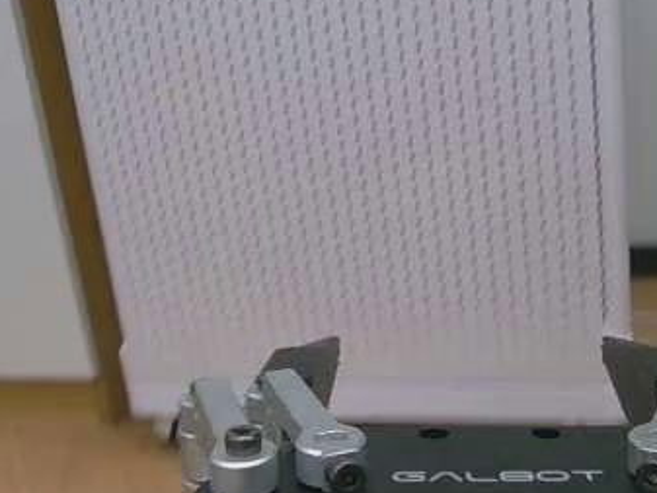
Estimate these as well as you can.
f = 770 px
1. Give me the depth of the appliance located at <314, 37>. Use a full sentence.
The appliance located at <314, 37> lies at roughly 71.7 cm from the camera.
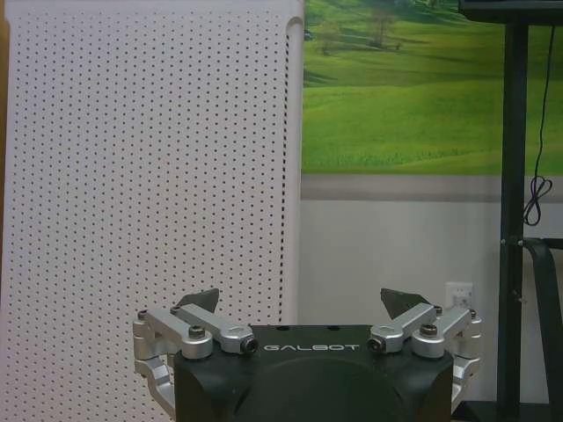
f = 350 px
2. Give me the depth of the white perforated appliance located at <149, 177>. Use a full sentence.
The white perforated appliance located at <149, 177> lies at roughly 62.2 cm from the camera.
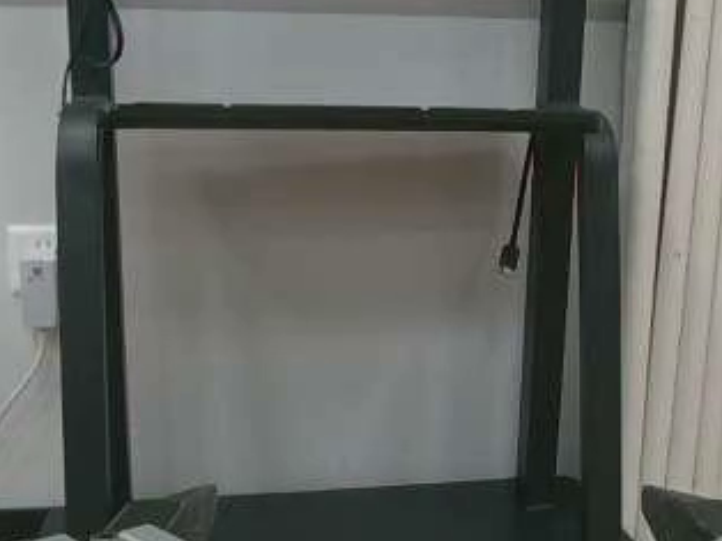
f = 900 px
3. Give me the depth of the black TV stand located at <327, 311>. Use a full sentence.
The black TV stand located at <327, 311> lies at roughly 118.0 cm from the camera.
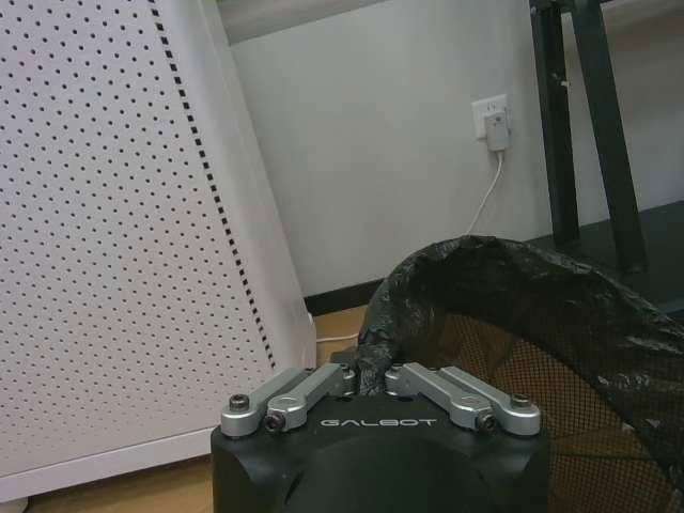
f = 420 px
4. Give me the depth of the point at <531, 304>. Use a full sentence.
The point at <531, 304> lies at roughly 27.9 cm from the camera.
